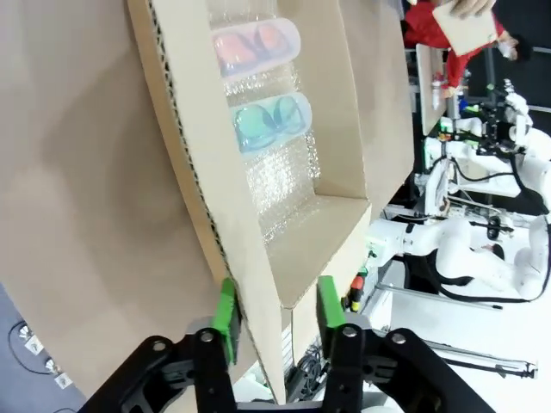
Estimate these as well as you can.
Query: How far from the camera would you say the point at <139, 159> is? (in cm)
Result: The camera is 27.3 cm from the point at <139, 159>.
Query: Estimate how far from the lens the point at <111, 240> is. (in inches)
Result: Roughly 10.1 in.
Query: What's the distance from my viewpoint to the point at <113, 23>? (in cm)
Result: I'd estimate 22.1 cm.
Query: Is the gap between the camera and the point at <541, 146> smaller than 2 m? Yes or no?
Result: yes
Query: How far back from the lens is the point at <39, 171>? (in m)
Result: 0.197 m.
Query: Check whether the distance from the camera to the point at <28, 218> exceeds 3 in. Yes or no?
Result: yes
